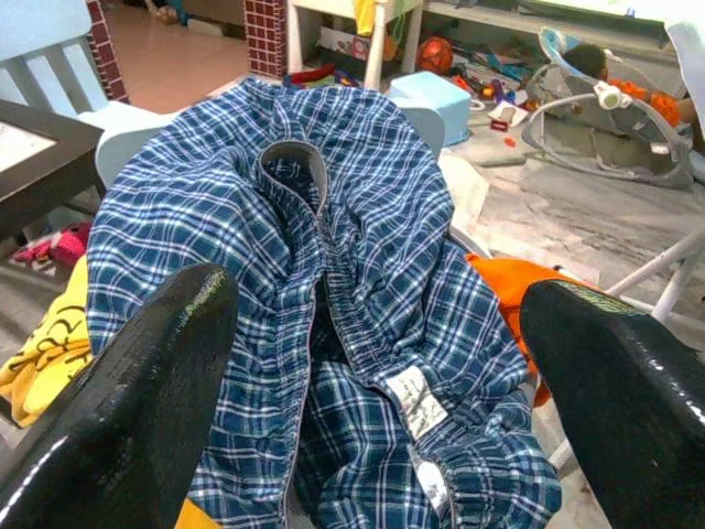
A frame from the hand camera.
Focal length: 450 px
Prompt: Which is closest to the camera between the spot at pixel <221, 115> and the shirt located at <331, 277>?
Response: The shirt located at <331, 277>.

Prompt: Which is closest to the camera between the spot at pixel <358, 408> and the spot at pixel <444, 262>?
Response: The spot at pixel <358, 408>.

Prompt: Which is closest to the camera between the spot at pixel <517, 507> and the spot at pixel <475, 446>?
Response: The spot at pixel <517, 507>.

Prompt: Which is closest to the camera between the spot at pixel <61, 248> and the spot at pixel <325, 260>?
Response: The spot at pixel <325, 260>.

